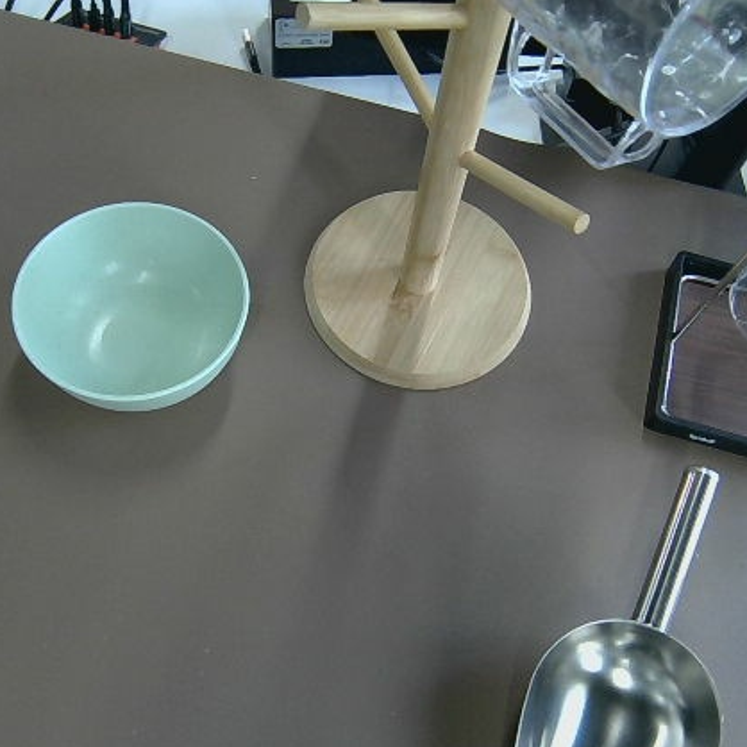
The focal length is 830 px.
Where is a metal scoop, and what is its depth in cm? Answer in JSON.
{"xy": [621, 724], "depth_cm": 42.6}
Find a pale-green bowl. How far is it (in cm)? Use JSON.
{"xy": [131, 295], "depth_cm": 52.3}
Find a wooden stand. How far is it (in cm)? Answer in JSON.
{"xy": [417, 286], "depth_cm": 53.0}
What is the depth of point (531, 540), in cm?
48.9
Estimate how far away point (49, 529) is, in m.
0.475
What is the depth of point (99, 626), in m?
0.454
